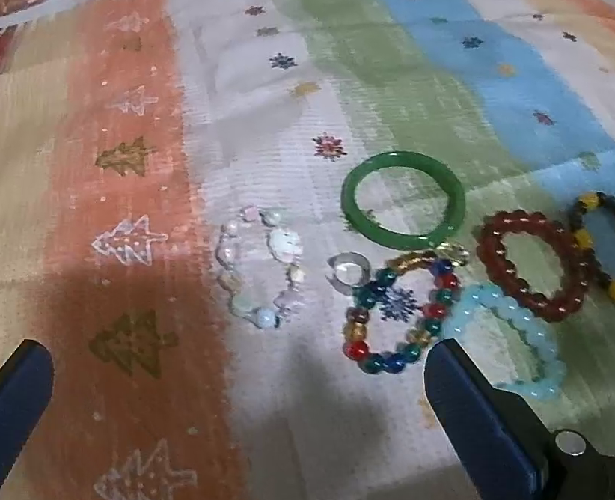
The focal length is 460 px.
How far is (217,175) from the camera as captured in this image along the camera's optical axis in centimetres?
27.9

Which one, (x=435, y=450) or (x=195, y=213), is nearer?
(x=435, y=450)

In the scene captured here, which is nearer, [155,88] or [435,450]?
[435,450]

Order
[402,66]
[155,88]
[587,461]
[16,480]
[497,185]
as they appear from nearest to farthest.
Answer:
[587,461]
[16,480]
[497,185]
[155,88]
[402,66]

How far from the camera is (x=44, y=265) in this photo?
231mm

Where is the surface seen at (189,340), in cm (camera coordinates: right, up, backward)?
(-5.5, -4.3, -21.1)

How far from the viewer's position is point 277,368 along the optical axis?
205mm

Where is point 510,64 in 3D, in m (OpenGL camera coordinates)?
(0.197, 0.167, -0.378)

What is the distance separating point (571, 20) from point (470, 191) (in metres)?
0.39

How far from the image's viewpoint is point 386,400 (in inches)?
7.79

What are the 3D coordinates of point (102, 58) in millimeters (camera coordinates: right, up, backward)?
(-183, 174, -362)

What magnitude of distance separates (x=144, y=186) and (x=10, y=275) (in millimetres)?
101

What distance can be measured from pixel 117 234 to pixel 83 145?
0.09 metres

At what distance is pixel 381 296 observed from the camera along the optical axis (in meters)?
0.23

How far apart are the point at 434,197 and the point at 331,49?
0.606 feet

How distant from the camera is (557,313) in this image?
22.7cm

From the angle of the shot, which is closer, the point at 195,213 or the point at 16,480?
the point at 16,480

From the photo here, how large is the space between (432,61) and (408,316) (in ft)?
0.83

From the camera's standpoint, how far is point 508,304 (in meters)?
0.23

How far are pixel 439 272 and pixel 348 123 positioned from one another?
0.13 m

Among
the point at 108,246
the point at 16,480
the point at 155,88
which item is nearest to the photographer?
the point at 16,480

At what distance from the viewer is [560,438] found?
7.3cm

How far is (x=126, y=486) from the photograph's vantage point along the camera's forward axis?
16.3 cm
